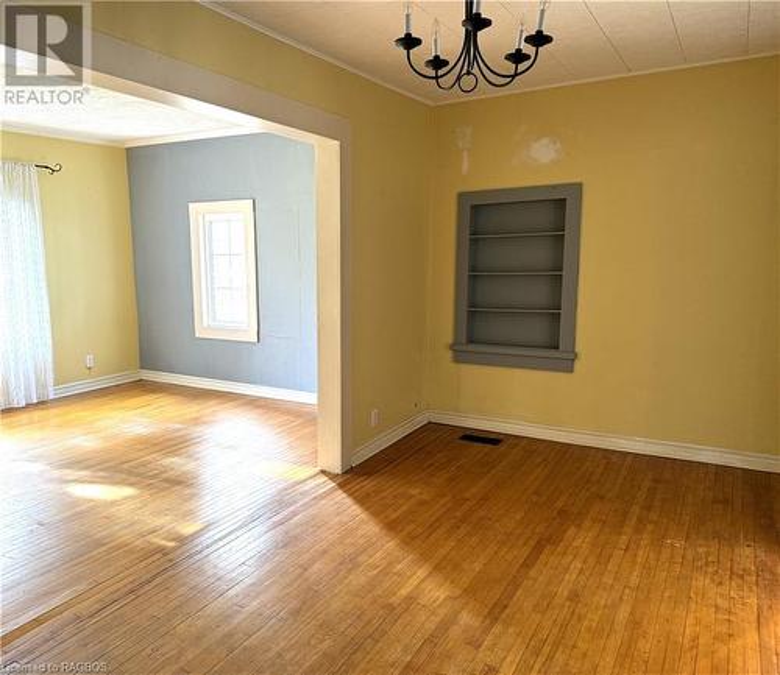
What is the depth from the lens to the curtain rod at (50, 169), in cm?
582.0
